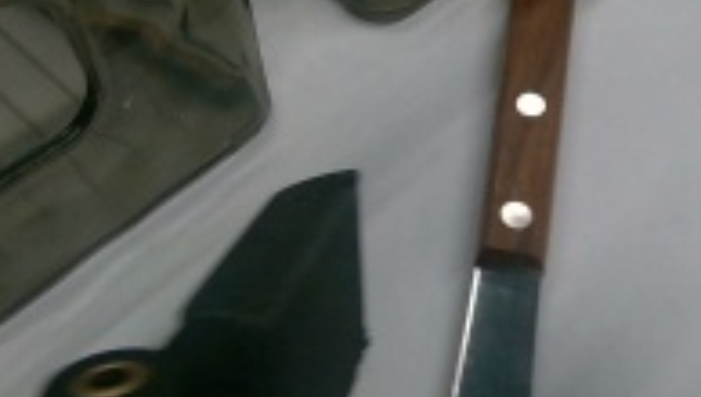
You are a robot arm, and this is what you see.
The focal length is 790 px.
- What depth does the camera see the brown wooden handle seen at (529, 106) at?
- about 16.2 cm
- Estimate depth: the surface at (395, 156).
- about 17.1 cm
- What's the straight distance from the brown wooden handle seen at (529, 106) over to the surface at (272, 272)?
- about 10.0 cm
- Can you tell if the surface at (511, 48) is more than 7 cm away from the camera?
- yep
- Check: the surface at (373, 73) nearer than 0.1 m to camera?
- nope
